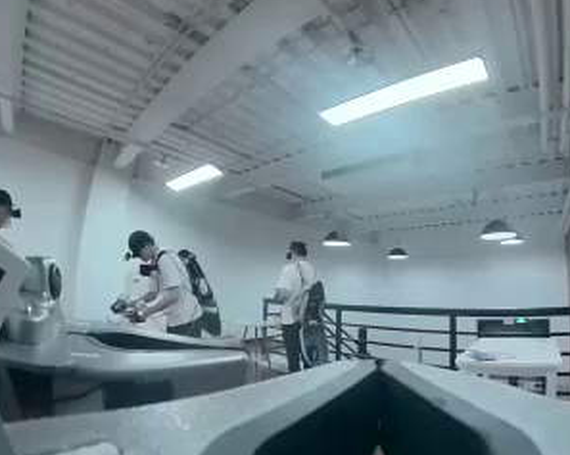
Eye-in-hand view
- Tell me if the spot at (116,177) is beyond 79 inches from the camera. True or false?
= True.
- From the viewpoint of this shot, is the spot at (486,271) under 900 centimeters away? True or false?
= True.
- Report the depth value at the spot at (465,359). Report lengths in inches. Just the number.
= 52.6
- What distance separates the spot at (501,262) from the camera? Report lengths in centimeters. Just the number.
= 556.8
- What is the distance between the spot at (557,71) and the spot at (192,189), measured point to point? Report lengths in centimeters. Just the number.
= 535.5
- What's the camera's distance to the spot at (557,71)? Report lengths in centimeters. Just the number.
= 157.3
